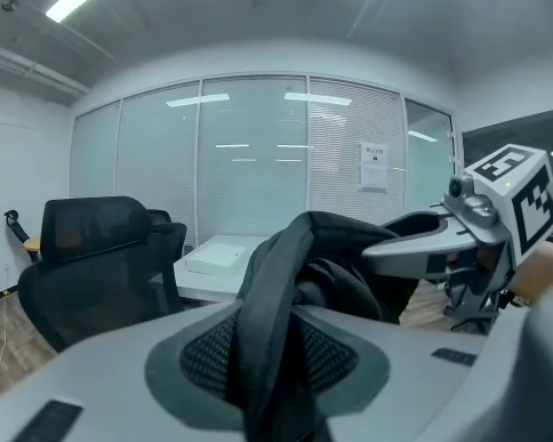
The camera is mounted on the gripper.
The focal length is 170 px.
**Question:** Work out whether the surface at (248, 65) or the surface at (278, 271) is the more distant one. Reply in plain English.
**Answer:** From the camera's viewpoint, the farther of the surface at (248, 65) and the surface at (278, 271) is the surface at (248, 65).

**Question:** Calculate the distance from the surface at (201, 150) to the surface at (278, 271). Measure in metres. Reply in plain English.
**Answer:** distance from the surface at (201, 150) to the surface at (278, 271) is roughly 1.72 m

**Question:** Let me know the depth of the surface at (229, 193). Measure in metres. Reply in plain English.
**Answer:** Looking through the camera, the surface at (229, 193) is about 1.56 m away.

